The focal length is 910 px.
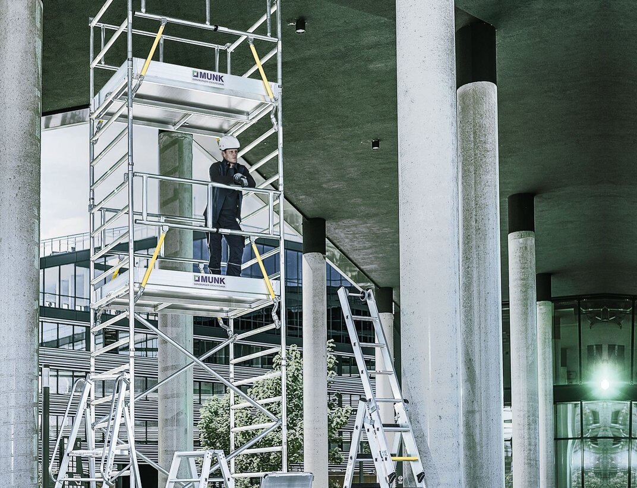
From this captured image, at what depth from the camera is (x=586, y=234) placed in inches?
1166

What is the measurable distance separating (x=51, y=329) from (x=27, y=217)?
36589 millimetres

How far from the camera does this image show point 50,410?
4012 cm

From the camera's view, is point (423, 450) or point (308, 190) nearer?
point (423, 450)

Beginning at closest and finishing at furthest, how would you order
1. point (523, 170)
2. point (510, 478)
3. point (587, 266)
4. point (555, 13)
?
point (555, 13)
point (523, 170)
point (587, 266)
point (510, 478)

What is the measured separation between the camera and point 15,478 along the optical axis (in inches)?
393

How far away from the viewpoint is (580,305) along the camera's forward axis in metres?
39.2

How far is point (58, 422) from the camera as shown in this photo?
4119cm

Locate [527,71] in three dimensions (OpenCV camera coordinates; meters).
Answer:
(3.96, -3.27, 17.19)

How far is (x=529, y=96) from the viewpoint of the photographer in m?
18.5

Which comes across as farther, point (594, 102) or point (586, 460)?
point (586, 460)

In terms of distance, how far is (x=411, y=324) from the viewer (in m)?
9.89

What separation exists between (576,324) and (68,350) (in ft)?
75.8

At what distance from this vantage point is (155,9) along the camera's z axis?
49.5 feet

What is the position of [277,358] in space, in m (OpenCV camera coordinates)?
(-0.80, 2.22, 17.56)

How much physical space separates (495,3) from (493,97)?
4.72ft

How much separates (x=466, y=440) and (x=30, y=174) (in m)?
7.36

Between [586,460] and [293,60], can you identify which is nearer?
[293,60]

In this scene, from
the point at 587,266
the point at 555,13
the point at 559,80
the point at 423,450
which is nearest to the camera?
the point at 423,450

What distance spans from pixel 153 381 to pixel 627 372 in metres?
22.9

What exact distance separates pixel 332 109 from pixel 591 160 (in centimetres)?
715

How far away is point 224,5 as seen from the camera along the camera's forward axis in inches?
579

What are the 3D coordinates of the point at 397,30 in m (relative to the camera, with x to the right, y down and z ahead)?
(0.90, -2.45, 10.39)
